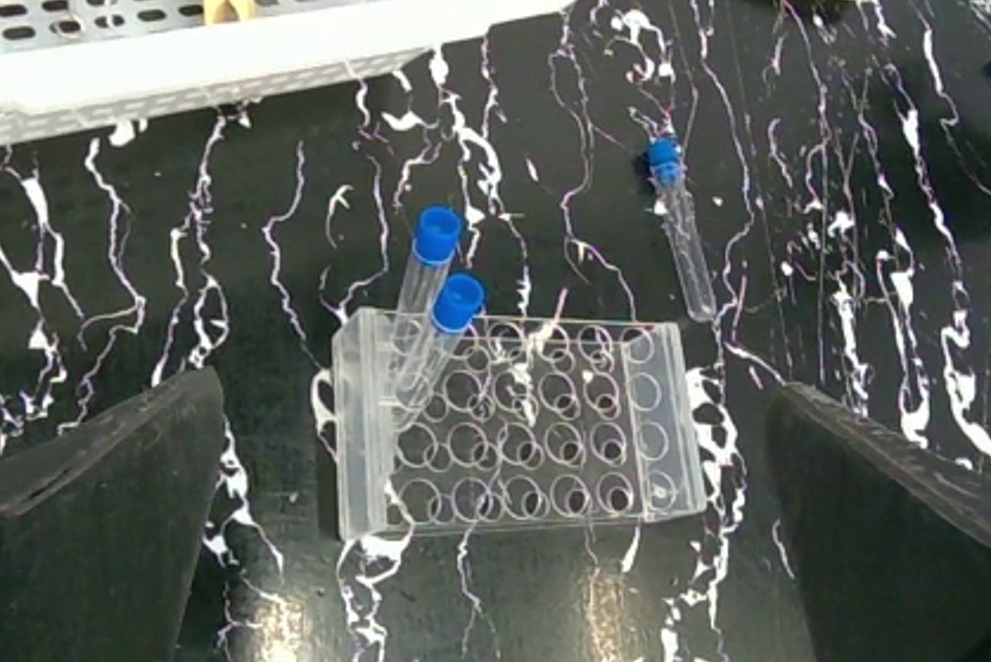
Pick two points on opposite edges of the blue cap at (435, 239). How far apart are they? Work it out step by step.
True span: about 1.8 cm
Edges: (429, 265), (444, 208)
Apparent span = sqrt((444 - 429)^2 + (265 - 208)^2) = 59 px
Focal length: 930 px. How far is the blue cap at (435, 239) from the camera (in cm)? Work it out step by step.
Distance from the camera = focal length * true span / apparent span = 930 * 1.8 / 59 = 28.4 cm
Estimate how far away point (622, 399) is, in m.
0.387
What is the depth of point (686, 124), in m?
0.464
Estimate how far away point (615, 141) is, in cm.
44.0
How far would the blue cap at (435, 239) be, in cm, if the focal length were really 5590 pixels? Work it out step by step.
Distance from the camera = focal length * true span / apparent span = 5590 * 1.8 / 59 = 170.5 cm
